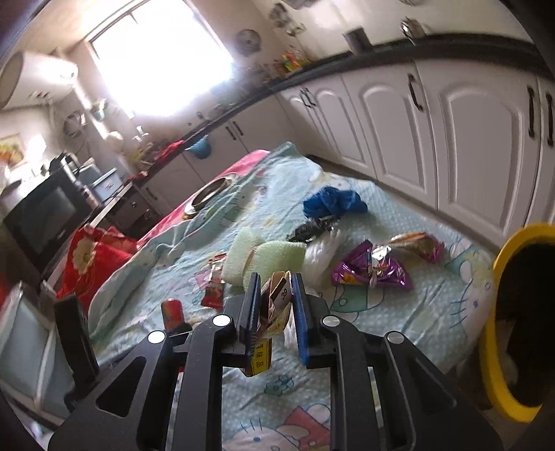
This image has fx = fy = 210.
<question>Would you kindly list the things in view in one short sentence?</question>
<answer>In view are a patterned cloth, several crumpled wrappers, a crumpled blue item, a yellow-rimmed round container, white cabinets, a dark countertop and a bright window.</answer>
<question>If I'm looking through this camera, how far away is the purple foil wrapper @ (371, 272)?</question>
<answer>7.3 inches.</answer>
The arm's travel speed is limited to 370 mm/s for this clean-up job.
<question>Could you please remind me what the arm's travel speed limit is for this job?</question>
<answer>370 mm/s</answer>
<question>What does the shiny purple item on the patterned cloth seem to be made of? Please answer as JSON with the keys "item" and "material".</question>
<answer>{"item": "shiny purple item", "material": "foil or plastic film"}</answer>
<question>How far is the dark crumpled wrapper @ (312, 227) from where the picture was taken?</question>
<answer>9.3 inches.</answer>
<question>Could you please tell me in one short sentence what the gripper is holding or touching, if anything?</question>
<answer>The gripper appears to be holding a crumpled wrapper with orange-brown and yellow colouring between its black fingers.</answer>
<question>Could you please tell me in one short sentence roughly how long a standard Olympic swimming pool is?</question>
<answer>A standard Olympic swimming pool is 50 metres long.</answer>
